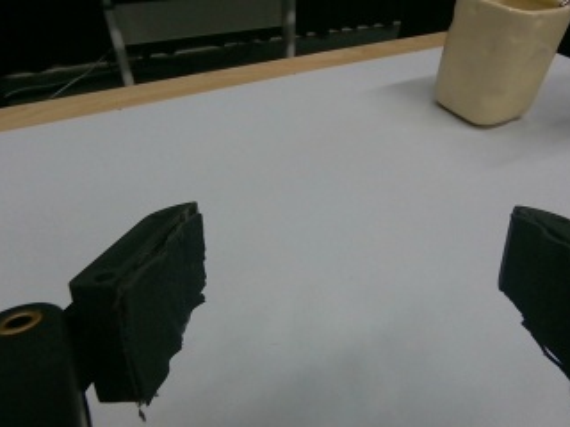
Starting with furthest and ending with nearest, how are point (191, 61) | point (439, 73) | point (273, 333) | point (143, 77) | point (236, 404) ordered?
point (191, 61) > point (143, 77) > point (439, 73) > point (273, 333) > point (236, 404)

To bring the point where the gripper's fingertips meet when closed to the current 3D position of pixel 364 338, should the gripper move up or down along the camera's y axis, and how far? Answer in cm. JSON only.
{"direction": "down", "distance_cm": 6.0}

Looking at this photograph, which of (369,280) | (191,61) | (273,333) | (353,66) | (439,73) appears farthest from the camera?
(191,61)

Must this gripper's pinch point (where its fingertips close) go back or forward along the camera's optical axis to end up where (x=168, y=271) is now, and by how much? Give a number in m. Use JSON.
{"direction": "back", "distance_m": 0.031}

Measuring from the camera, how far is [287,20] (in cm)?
172.5

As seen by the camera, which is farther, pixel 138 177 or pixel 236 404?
pixel 138 177

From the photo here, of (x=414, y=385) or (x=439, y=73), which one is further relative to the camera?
(x=439, y=73)

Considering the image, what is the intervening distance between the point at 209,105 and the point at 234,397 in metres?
0.30

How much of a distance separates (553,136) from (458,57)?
0.12 m

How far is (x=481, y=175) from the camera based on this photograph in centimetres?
31.6

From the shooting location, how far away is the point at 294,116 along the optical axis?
38.7 centimetres

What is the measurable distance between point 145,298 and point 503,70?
0.37 meters

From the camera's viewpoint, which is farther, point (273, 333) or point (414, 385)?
point (273, 333)

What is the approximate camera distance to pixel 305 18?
88.24 inches

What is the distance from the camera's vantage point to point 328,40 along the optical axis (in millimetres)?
2307

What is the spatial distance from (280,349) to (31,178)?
0.24 meters

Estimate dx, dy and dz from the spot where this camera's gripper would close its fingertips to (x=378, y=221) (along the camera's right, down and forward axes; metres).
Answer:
(0.048, -0.002, 0.162)

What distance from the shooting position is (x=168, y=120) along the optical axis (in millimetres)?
379

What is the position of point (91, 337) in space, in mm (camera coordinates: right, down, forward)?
(-33, 21, 69)

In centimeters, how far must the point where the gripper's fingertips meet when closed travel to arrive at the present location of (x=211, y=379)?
12.0

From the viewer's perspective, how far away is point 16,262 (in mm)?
247

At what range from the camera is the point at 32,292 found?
0.23 metres

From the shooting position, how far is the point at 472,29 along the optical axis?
33.8cm

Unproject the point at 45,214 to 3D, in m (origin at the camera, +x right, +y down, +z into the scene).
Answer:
(-0.164, 0.001, 0.279)

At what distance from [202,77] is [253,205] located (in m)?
0.29

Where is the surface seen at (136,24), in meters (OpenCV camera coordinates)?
(-0.575, -0.738, 1.549)

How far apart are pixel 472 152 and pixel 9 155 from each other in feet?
1.30
